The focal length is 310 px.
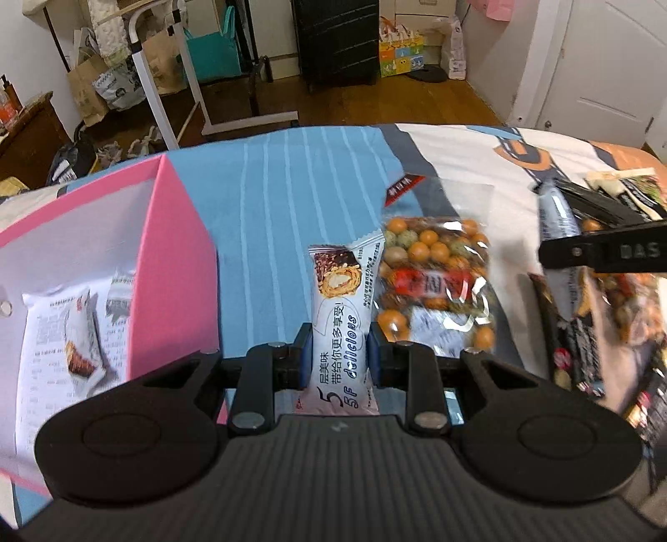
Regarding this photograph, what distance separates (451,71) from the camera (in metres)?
1.344

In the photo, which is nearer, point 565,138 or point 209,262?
point 209,262

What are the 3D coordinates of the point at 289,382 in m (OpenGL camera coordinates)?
(-0.017, -0.044, -0.101)

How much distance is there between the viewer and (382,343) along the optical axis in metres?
0.118

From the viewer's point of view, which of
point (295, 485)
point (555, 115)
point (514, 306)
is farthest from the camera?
point (555, 115)

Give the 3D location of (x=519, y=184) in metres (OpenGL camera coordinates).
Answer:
(0.204, 0.081, -0.300)

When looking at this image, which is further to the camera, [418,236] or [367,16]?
[367,16]

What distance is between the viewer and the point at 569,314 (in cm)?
16.0

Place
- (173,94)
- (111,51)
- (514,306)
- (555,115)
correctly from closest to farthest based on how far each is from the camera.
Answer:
(514,306), (111,51), (555,115), (173,94)

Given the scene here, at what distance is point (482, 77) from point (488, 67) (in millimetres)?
78

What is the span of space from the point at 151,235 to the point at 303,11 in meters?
1.272

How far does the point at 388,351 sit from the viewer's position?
0.366 feet

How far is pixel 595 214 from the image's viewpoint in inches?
8.63

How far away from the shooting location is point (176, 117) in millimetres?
1196

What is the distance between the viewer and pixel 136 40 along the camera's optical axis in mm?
487

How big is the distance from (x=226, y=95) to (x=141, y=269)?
1422mm

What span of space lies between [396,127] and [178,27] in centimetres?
89.8

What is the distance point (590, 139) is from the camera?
104.4 cm

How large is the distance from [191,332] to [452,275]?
178mm

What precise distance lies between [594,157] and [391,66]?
1273 millimetres

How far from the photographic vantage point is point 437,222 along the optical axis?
9.61 inches

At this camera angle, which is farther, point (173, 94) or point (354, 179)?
point (173, 94)

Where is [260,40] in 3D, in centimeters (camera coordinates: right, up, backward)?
(-36.4, 102.5, -118.2)
